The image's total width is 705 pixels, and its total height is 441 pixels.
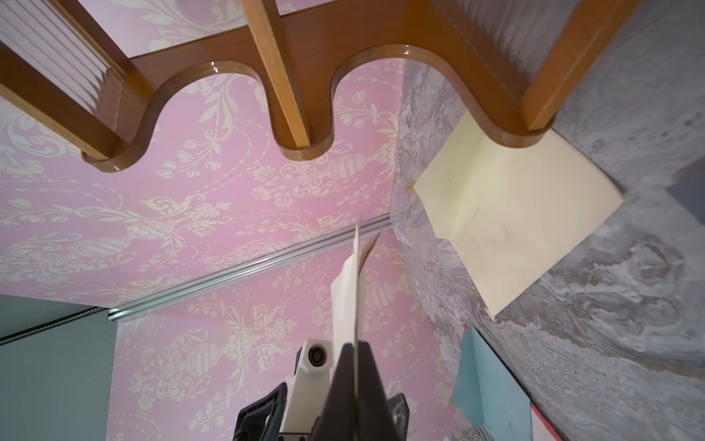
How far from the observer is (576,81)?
0.398ft

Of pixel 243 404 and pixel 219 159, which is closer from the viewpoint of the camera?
pixel 219 159

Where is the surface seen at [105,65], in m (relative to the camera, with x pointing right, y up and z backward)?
(-0.199, 0.113, -0.198)

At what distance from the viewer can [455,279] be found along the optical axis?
396 millimetres

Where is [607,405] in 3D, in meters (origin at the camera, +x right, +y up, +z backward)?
(0.189, -0.131, -0.183)

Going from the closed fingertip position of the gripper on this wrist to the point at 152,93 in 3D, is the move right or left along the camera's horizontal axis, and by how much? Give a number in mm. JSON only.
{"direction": "left", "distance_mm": 158}

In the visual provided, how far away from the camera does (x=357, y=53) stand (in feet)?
0.63

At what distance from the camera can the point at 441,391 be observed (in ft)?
2.17

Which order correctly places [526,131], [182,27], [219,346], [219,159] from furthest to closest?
1. [219,346]
2. [219,159]
3. [182,27]
4. [526,131]

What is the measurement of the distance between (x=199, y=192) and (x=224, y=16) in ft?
1.04

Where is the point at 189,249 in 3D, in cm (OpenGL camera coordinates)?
(-43.3, -8.1, -65.4)

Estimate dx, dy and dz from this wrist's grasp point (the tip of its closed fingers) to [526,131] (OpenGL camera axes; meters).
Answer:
(0.104, 0.098, -0.054)

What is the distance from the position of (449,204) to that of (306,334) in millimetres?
614

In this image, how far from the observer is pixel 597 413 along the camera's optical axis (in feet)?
0.64

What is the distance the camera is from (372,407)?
0.06 metres

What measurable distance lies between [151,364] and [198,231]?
488mm

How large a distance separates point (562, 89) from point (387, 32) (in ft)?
0.44

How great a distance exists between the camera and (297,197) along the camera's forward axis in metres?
0.60

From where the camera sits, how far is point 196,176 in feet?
1.49

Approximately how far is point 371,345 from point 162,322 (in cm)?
68.5

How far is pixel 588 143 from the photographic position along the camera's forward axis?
0.14 metres

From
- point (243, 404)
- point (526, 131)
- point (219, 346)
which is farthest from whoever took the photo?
point (219, 346)

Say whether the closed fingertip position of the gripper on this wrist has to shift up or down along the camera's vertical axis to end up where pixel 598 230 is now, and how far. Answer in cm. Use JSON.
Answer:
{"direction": "up", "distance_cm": 4.3}

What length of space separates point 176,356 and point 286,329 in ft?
1.15

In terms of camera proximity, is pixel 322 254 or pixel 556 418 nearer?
pixel 556 418

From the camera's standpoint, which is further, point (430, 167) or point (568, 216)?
point (430, 167)

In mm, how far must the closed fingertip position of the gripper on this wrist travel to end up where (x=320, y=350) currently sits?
223
